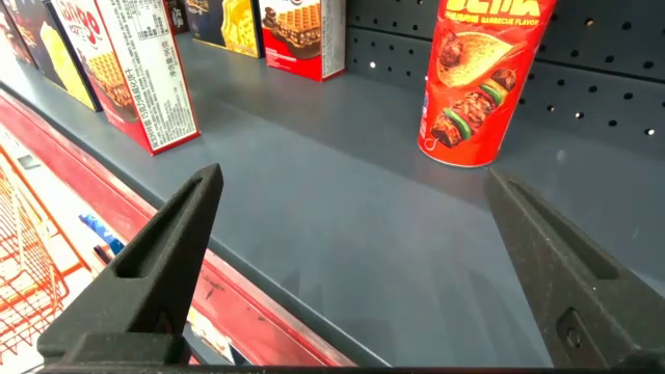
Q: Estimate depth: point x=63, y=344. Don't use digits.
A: sixty-two millimetres
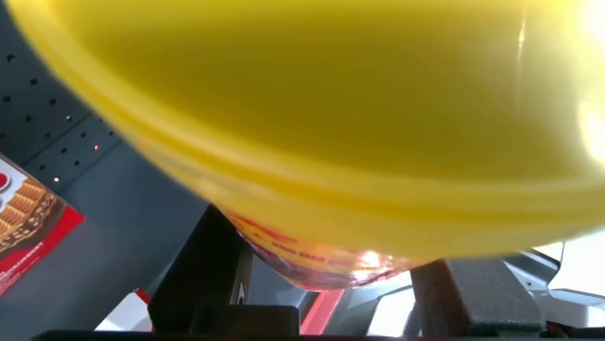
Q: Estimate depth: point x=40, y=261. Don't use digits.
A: three hundred seven millimetres
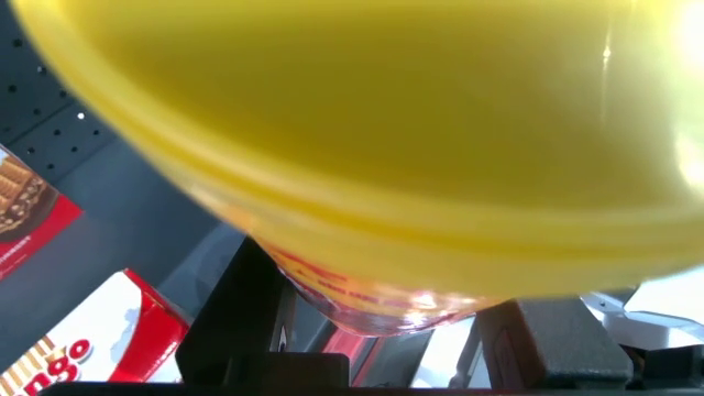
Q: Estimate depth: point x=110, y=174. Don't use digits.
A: three hundred forty-seven millimetres
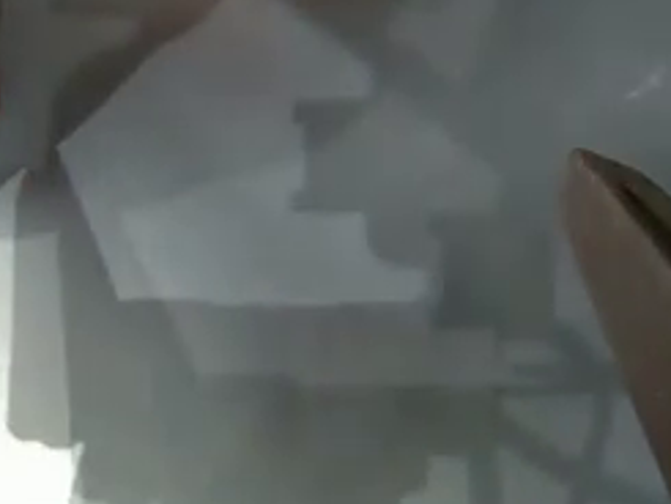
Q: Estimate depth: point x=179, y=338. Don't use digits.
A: one hundred ninety-seven millimetres
